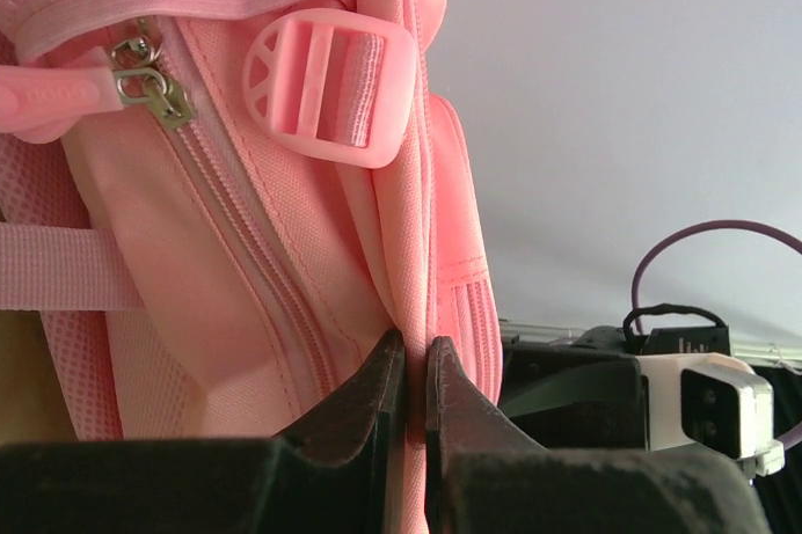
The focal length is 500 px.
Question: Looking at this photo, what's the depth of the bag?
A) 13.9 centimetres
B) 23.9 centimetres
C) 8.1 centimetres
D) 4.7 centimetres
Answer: A

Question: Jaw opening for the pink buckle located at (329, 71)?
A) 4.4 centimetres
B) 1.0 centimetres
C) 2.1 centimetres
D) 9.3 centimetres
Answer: A

